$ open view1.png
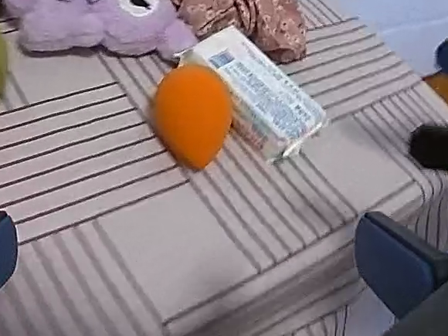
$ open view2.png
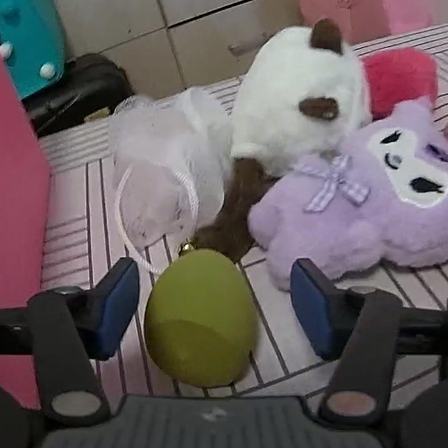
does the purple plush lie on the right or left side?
Right.
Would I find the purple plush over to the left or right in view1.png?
Left.
